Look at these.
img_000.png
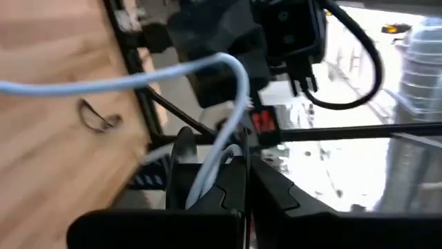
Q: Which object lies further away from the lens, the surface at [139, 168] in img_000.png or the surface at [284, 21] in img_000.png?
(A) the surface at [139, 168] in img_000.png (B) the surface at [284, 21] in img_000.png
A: A
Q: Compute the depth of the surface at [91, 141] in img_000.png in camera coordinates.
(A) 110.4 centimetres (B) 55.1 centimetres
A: B
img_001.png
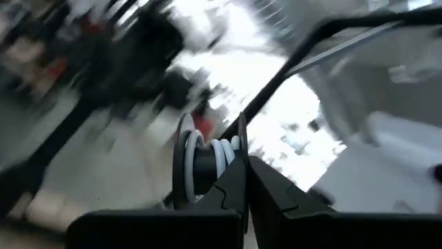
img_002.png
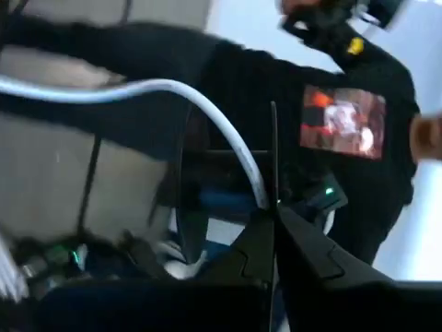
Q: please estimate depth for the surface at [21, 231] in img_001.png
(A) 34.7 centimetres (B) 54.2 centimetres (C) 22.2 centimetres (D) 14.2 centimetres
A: B
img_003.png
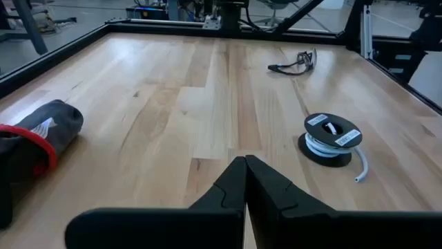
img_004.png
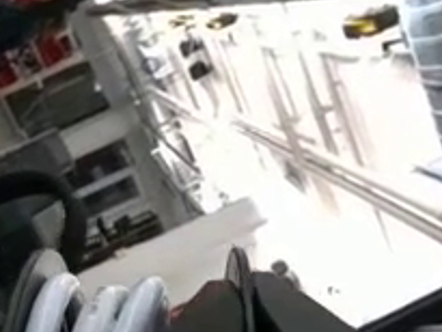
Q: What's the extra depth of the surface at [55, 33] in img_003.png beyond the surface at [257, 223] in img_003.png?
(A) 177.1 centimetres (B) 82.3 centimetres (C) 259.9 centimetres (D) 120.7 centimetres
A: C
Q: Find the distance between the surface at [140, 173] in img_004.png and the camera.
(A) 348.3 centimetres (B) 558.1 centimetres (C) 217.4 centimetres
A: B
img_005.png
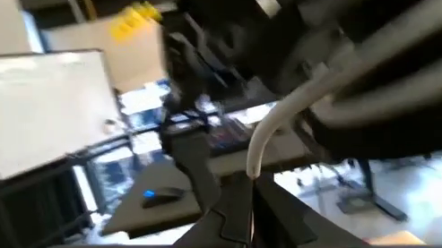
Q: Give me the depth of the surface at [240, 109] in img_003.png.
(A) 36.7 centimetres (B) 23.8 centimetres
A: A
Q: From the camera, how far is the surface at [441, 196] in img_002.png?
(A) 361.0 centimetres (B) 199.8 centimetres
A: B
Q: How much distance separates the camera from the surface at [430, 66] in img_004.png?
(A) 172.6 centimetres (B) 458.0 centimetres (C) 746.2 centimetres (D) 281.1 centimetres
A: D
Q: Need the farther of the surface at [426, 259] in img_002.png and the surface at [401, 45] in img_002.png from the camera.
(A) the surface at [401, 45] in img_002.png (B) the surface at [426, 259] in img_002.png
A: A
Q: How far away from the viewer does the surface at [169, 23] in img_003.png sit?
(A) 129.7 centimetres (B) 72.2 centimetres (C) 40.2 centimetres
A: B
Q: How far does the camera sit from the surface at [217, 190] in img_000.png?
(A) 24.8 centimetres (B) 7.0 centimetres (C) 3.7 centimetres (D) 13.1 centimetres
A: B
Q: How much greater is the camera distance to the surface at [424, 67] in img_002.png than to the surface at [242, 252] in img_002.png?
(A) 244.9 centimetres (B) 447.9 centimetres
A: A
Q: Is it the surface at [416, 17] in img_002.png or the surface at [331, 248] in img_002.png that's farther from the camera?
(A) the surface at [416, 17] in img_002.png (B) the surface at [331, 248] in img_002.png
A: A
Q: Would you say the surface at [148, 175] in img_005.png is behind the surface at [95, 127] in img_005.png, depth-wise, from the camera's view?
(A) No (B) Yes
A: A
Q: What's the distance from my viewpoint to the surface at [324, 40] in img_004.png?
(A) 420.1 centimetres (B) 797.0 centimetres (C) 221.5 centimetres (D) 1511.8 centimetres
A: A
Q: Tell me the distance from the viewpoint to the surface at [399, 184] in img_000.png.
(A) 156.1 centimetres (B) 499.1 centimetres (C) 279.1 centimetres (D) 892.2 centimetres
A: C
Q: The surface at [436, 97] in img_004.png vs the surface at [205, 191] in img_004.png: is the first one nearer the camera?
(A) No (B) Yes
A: B
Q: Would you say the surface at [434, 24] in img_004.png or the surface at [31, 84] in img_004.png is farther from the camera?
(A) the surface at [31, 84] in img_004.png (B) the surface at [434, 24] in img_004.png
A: A
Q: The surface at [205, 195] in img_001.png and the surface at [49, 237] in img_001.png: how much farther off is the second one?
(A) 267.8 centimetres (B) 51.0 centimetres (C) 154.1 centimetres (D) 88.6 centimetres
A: B
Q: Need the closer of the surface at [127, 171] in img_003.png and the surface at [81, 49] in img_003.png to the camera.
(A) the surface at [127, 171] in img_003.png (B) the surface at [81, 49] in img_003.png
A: A
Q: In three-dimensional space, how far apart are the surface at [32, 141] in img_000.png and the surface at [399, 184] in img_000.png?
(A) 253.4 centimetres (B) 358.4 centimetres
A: B
